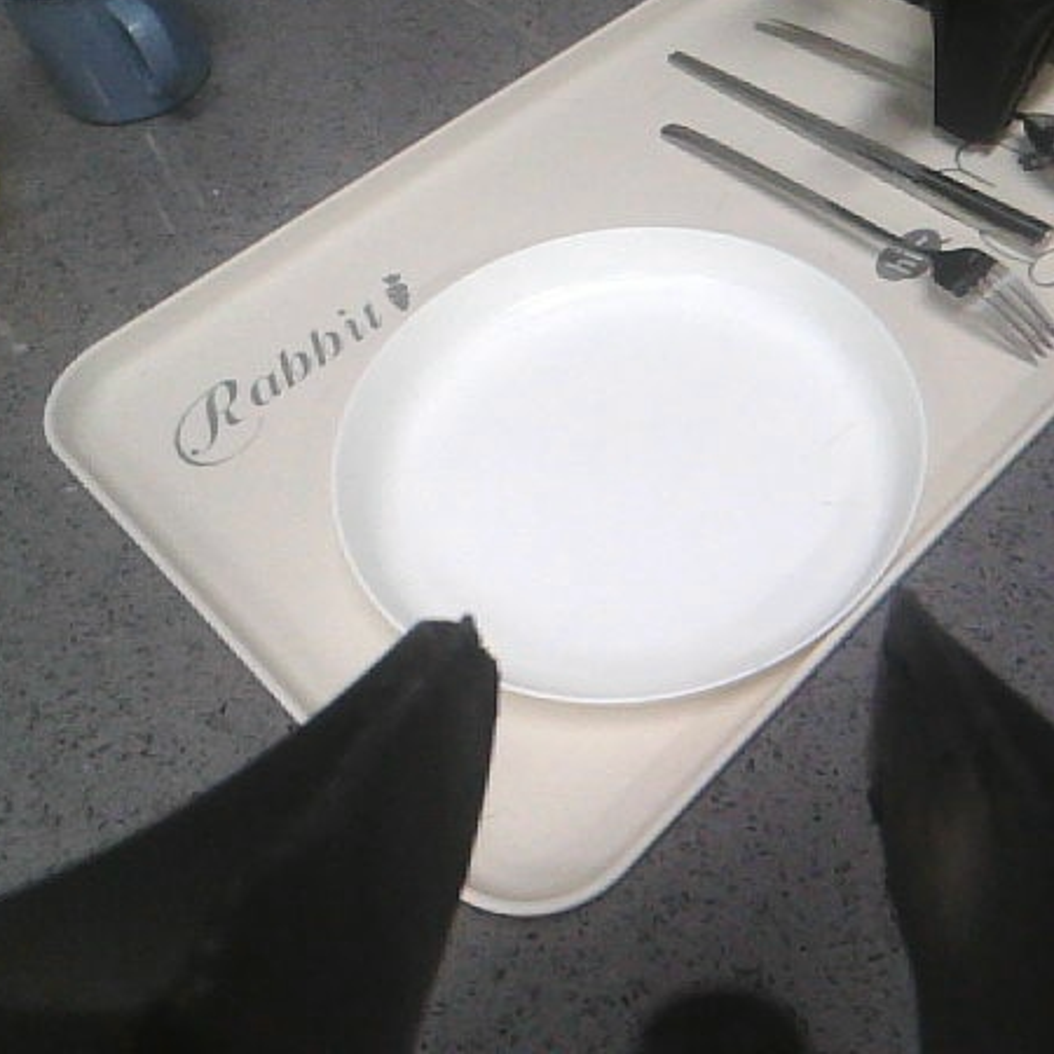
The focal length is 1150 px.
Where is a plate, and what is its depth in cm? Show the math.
Pixel: (638, 450)
Edge pixels: (336, 464), (924, 464)
Apparent size = 924 - 336 = 588 px
Real size: about 18.2 cm
Depth = focal length * real size / apparent size = 1150 * 18.2 / 588 = 35.6 cm
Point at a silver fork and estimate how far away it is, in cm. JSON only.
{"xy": [966, 270], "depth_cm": 39.8}
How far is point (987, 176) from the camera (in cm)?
45.0
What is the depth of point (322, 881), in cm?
7.9
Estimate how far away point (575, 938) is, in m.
0.288
